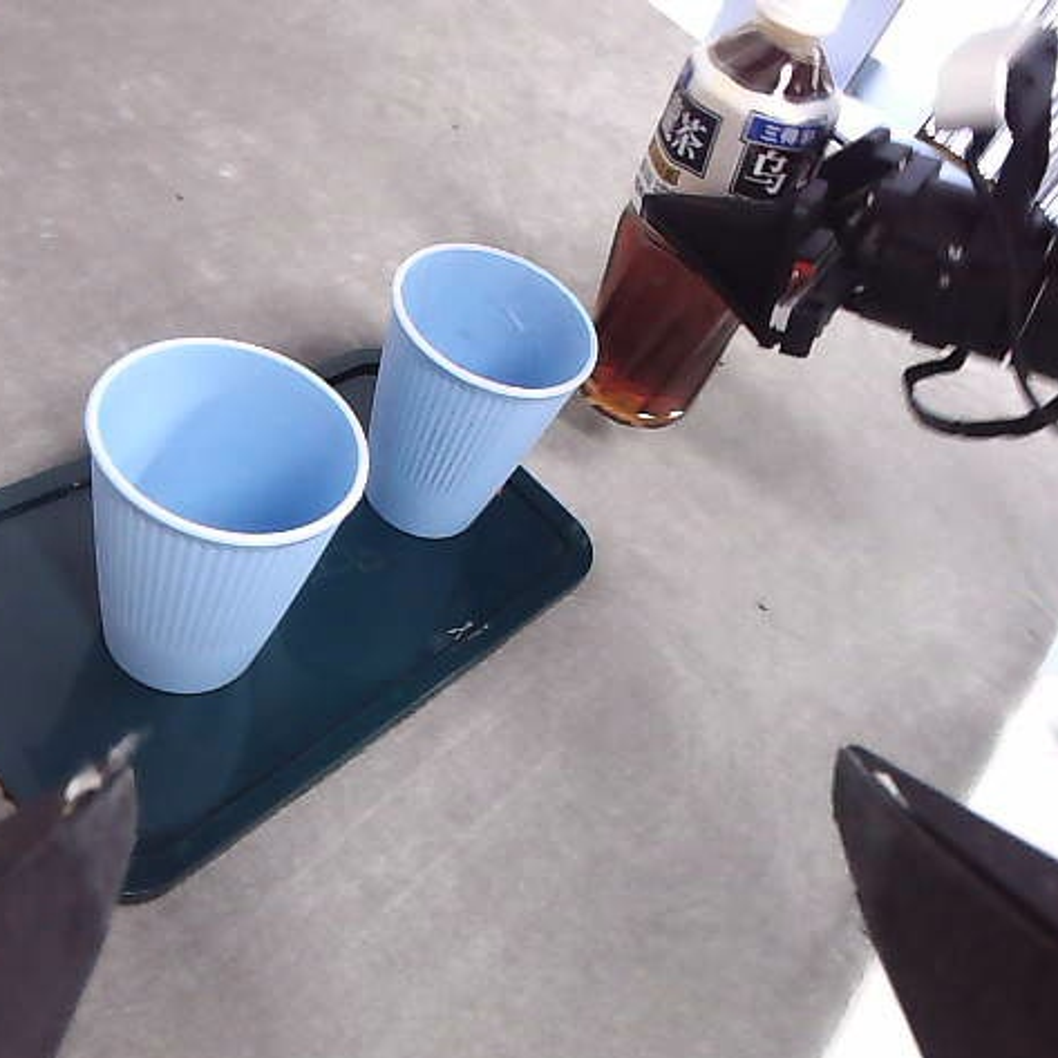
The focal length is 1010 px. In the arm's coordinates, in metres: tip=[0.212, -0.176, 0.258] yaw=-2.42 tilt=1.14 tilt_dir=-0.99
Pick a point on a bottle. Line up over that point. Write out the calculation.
Bottle: pixel (654, 318)
Where the gripper would land: below the image
Error right in the image ≈ 0.124 m
Error up in the image ≈ 0.339 m
Image right, in the arm's axes = (cos(yaw), sin(yaw)) = (cos(-2.42), sin(-2.42)) = (-0.751, -0.661)
Image up, in the arm's axes = (-sin(yaw), cos(yaw)) = (0.661, -0.751)
Move = error right × image right + error up × image up = 0.124 × (-0.751, -0.661) + 0.339 × (0.661, -0.751) = (0.131, -0.337) m
Target = tip + move = (0.212, -0.176) + (0.131, -0.337) = (0.343, -0.513) m
Distance to move = √(0.131² + (-0.337)²) = 0.362 m
Already lined up (within 0.02 m)? 0.362 ≥ 0.02, so no
